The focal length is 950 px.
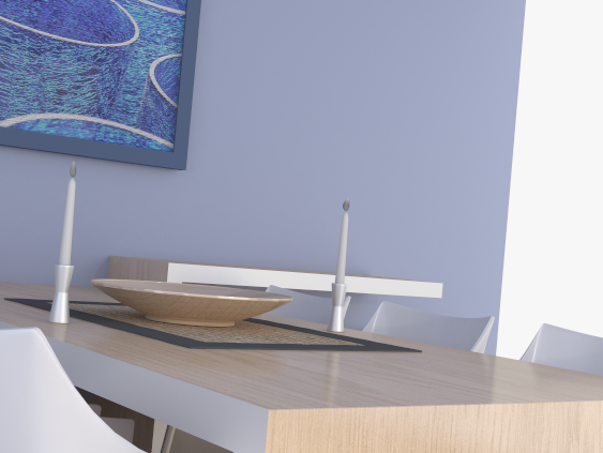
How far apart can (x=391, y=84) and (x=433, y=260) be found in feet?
2.84

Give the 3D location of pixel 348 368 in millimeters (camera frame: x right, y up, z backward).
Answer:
(82, -248, -1655)

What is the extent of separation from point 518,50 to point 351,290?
189 centimetres

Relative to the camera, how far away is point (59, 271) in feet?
6.54

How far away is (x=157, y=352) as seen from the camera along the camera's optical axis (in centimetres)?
163

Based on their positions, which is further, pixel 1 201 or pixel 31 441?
pixel 1 201

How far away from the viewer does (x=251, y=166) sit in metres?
3.93

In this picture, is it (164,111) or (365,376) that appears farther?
(164,111)

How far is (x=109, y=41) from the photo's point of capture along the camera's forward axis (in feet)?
11.3

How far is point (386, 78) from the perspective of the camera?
4.35m

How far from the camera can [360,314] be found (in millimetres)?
4306

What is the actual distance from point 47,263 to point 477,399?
2.32 metres

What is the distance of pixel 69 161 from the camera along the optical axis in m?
3.45

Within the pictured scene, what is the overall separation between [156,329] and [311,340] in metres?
0.35

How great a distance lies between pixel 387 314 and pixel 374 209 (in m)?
1.54

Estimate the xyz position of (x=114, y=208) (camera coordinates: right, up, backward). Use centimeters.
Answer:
(-71, 7, -356)

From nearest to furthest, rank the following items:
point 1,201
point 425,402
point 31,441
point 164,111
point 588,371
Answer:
point 31,441 → point 425,402 → point 588,371 → point 1,201 → point 164,111

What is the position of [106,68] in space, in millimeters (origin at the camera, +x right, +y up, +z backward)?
(-713, 580, -3452)

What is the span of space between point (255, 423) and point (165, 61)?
262 centimetres

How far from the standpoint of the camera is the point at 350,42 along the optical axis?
4.23m

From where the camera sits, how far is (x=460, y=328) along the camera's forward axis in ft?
8.71

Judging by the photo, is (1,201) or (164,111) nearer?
(1,201)

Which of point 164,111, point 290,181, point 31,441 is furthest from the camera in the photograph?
point 290,181
